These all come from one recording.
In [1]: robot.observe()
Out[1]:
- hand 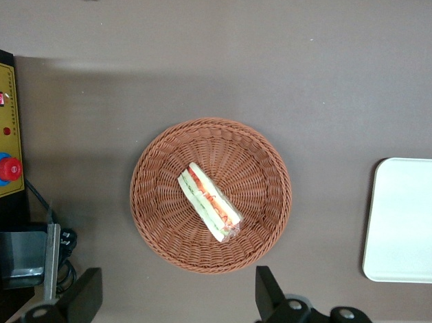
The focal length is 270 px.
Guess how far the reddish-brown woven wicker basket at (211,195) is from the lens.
0.448 m.
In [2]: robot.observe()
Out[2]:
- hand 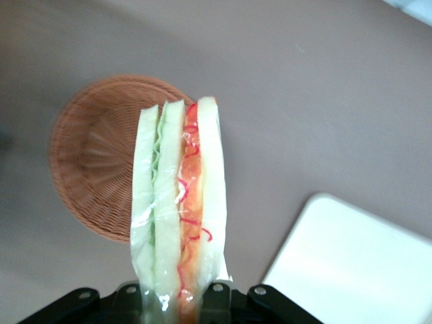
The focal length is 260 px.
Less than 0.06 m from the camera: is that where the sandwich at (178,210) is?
No.
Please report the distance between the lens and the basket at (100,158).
0.483 m.
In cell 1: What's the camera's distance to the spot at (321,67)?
0.508 m.
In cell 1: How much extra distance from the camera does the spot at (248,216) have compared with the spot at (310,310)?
0.430 m.
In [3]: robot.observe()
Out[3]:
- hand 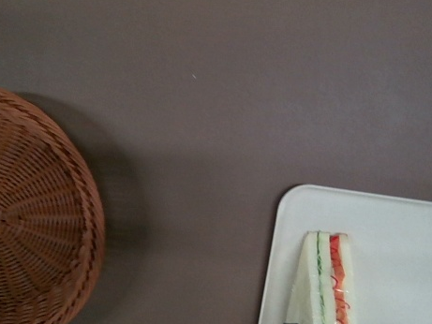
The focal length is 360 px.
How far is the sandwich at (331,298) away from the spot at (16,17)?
0.451 m.
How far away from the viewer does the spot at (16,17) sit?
0.411 m.
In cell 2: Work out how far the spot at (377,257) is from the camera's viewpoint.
0.538 m.
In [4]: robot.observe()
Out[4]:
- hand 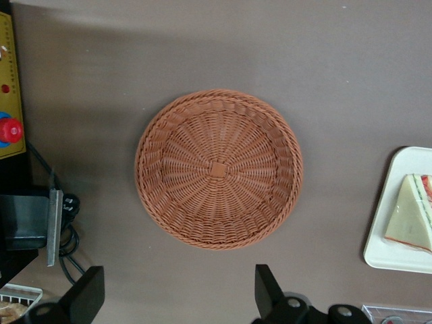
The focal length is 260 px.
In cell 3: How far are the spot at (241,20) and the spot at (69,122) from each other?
0.221 m.
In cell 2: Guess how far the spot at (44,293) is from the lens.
0.551 m.
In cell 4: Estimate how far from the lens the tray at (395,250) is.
0.550 m.
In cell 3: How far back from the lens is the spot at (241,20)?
0.403 m.
